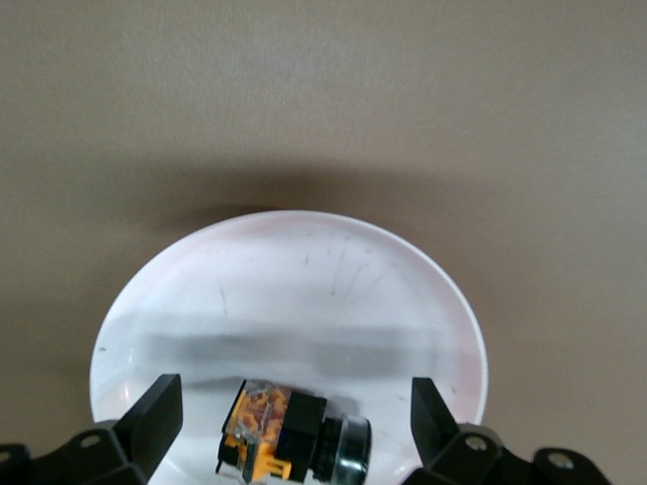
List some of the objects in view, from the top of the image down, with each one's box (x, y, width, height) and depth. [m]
1. white plate: [90, 211, 397, 274], 0.192 m
2. black and orange switch: [216, 380, 155, 105], 0.173 m

